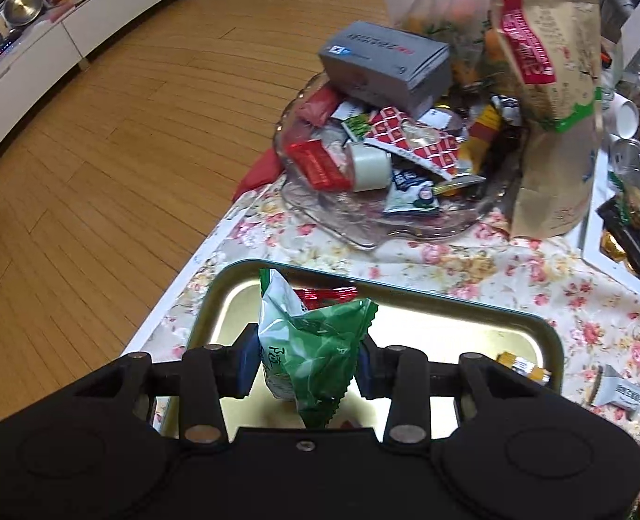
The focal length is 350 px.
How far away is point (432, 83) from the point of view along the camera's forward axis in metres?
0.289

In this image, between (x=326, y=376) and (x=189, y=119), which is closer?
(x=326, y=376)

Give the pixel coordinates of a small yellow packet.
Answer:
[522,364]

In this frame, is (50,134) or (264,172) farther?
(50,134)

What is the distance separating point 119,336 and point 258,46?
3.125ft

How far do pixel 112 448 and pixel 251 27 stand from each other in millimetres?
1344

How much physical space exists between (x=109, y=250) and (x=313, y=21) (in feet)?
3.283

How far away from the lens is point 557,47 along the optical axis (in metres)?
0.180

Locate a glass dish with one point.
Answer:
(350, 222)

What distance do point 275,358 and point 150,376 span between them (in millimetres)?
48

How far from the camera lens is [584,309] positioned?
0.259m

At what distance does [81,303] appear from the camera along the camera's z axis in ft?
2.077

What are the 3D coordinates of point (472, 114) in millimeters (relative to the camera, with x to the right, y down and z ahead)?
(179, -167, 352)

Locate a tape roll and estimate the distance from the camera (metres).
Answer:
(371, 166), 0.289 metres

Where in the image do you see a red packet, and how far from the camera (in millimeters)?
(326,295), 266 millimeters

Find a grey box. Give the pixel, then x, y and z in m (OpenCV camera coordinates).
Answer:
(385,61), at (0.062, -0.181, 0.279)

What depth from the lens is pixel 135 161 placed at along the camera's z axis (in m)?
0.794

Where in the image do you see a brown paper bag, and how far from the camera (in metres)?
(550, 110), 0.201 metres

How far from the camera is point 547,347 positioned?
240 mm

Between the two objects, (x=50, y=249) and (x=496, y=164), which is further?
(x=50, y=249)

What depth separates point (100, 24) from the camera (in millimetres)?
1038

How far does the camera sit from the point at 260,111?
2.689ft

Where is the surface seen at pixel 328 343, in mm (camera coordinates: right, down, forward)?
(3, 29, 120)
